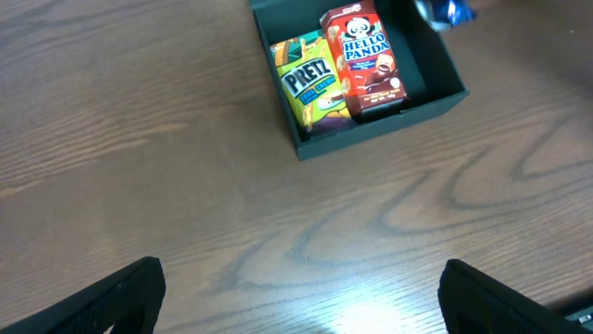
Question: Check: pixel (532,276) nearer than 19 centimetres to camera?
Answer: No.

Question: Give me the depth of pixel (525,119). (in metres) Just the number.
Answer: 0.399

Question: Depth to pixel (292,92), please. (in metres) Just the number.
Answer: 0.384

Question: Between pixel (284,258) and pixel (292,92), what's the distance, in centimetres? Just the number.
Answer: 21.1

